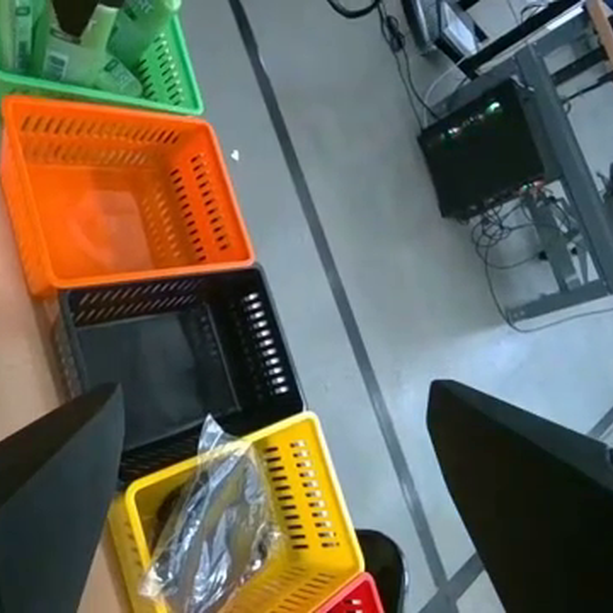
[request] Still short of the orange bin seen at (118, 193) after the jaws advance 59 centimetres straight ahead? (Y/N)
[reply] N
[request] Operator check: the orange bin seen at (118, 193) left or right of TCP?
[reply] left
[request] Quick one: fingertip distance to the green bin seen at (164, 70)? Round it. Write numbers in words.
[reply] thirty-seven centimetres
[request] How far to go forward till I'm level with the black bin seen at (176, 338)? Round it. Write numbers in words.
[reply] twenty-six centimetres
